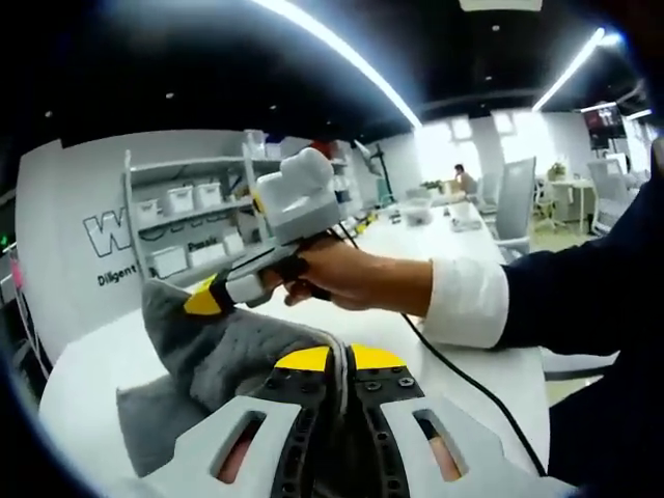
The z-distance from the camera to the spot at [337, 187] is 14.1 ft.
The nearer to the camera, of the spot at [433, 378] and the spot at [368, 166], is the spot at [433, 378].
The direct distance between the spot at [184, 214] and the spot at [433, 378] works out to 7.4 ft.
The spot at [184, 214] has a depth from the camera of 5.7 ft.
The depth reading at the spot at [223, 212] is 9.1 ft.
